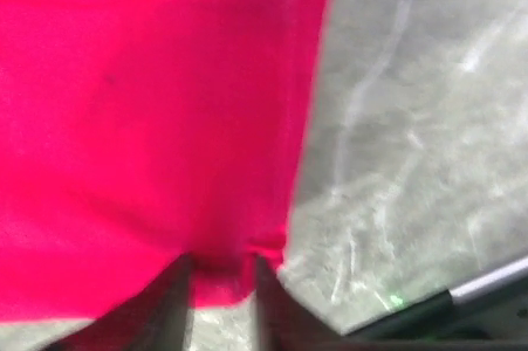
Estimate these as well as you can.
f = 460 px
The red cloth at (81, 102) sits 2.6 inches from the gripper's fingertips.
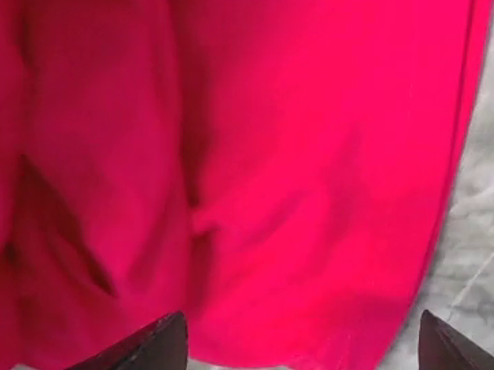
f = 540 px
The red cloth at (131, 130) sits 3.8 inches from the gripper's fingertips.
